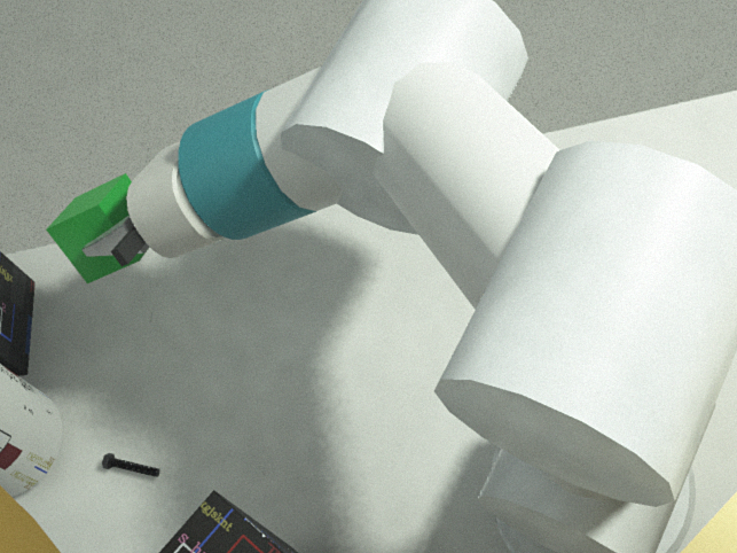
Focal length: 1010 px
Input: Can you estimate how far the bolt seen at (128, 466) is from point (32, 458)? Answer in cm.
Output: 6.1 centimeters.
Input: How far into the scene is the bolt seen at (128, 466), counting from the camera? Answer in cm.
Output: 67.6 centimeters.
Input: How far away from the viewer does point (412, 57) sit? Answer in cm.
Output: 47.7 centimeters.
Input: Distance of point (557, 293) from the lens? Answer in cm.
Output: 33.4 centimeters.
